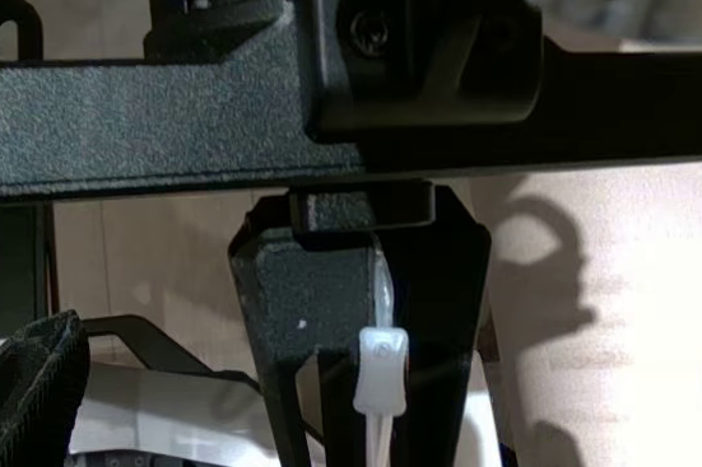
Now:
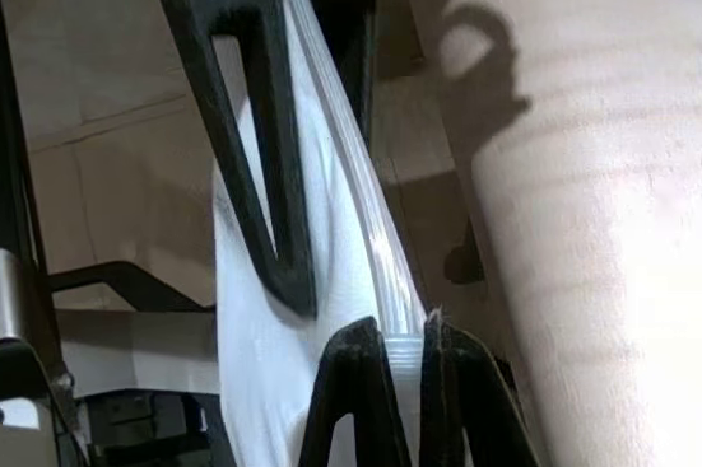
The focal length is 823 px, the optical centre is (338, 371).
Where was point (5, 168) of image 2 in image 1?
[31, 254]
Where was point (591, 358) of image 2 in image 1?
out of view
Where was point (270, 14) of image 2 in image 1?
[347, 339]
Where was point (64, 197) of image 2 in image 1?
[83, 232]
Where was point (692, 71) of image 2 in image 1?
out of view
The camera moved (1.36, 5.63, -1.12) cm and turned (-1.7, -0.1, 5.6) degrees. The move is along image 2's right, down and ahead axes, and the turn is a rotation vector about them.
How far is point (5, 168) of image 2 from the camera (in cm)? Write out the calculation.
Match in image 1: (31, 254)
Lens distortion: small
Without the rotation = (31, 254) rotated by (1.7, 0.1, -5.6) degrees = (20, 260)
Disparity in y = 260 - 168 = 92 px
Pixels from centre = 260 - 371 = -111 px
Depth = (focal length · move down - pixels from centre · move ahead) / disparity = (823 · 5.63 - (-111) · (-1.12)) / 92 = (4633.49 - 124.32) / 92 = 4509.17 / 92 = 49.0 cm
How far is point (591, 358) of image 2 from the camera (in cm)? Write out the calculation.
Match in image 1: out of view, so can't triangulate
Estimated depth ≈ 23.8 cm
